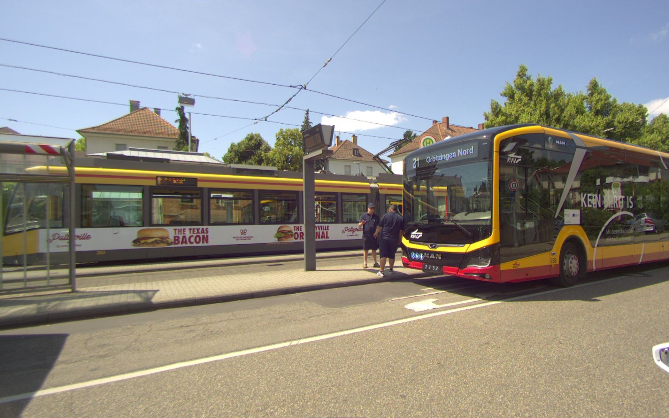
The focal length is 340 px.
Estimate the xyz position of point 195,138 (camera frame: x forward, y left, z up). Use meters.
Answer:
(39.38, 16.28, 8.07)

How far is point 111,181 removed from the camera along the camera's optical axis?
1051cm

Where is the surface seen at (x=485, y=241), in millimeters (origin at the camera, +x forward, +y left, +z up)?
(6046, -2619, -507)

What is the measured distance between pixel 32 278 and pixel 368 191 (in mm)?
11595

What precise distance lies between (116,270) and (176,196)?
3.00 metres

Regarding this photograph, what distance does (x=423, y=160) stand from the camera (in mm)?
7495

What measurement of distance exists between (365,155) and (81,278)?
54549 mm

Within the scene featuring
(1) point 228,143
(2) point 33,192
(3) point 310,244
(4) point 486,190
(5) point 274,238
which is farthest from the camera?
(1) point 228,143

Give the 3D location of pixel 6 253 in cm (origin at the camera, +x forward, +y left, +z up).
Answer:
(955, 920, -112)

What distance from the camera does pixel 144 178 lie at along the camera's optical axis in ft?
35.9

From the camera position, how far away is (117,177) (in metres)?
10.6

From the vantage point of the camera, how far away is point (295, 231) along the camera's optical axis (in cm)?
1351

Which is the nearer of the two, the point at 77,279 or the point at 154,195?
the point at 77,279

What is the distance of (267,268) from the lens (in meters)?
9.80

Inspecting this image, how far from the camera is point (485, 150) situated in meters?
6.10

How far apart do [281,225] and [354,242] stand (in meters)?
3.43

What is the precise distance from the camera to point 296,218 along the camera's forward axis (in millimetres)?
13433

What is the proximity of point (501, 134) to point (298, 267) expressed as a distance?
5.51 metres

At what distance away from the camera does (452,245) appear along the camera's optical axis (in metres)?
6.56

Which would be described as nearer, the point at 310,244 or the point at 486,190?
the point at 486,190

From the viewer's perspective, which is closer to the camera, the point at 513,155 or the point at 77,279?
the point at 513,155

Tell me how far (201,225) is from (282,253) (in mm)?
2970

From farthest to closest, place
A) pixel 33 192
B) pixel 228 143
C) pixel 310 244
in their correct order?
pixel 228 143
pixel 33 192
pixel 310 244
